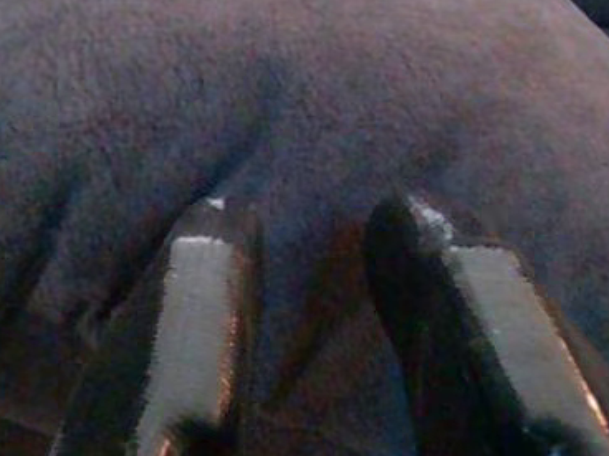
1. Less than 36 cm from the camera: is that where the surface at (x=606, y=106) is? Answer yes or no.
yes
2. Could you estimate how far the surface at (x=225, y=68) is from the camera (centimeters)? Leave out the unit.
13.0
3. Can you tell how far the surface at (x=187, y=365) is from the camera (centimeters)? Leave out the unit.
6.3
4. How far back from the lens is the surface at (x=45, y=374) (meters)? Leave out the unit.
0.145
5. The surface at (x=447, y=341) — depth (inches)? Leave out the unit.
2.8
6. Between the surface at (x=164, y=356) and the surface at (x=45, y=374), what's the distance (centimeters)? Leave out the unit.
9.4
